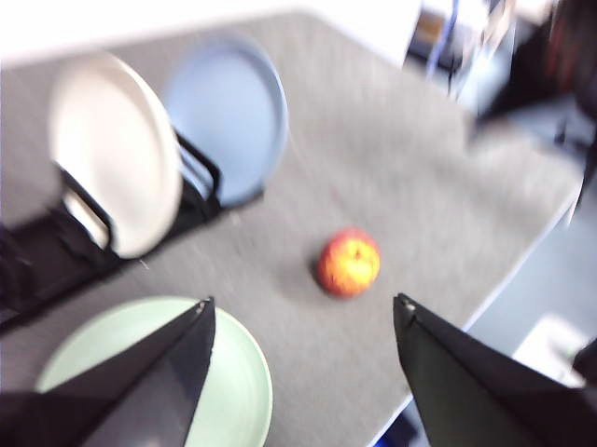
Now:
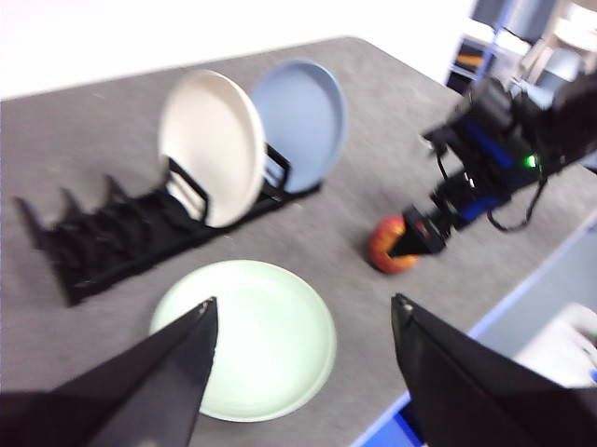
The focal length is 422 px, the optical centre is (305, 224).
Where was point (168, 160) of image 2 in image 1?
[61, 172]
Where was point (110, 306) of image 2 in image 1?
out of view
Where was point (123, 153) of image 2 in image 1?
[14, 159]
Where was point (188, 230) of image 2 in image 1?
[90, 261]
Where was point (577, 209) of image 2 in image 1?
[546, 201]
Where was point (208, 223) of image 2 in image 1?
[114, 251]
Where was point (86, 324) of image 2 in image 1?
out of view
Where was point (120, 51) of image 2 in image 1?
[16, 32]
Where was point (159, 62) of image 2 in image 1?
[67, 43]
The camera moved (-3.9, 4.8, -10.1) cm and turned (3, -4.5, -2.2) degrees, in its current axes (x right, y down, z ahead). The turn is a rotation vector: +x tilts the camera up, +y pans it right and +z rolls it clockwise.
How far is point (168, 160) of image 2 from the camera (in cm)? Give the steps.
In image 1: (61, 172)
Lens distortion: small
Corrected for the turn = (61, 172) rotated by (-3, 4.5, 2.2) degrees = (106, 188)
Parallax in x = 106 − 168 = -62 px
Pixels from centre = 106 − 305 = -199 px
Depth = (focal length × move right − pixels from centre × move ahead) ÷ parallax = (422 × (-3.9) − (-199) × (-10.1)) ÷ (-62) = (-1645.8 − 2009.9) ÷ (-62) = -3655.7 ÷ (-62) = 59.0 cm
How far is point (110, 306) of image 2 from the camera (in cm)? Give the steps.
In image 1: out of view, so can't triangulate
Estimated depth ≈ 50.0 cm
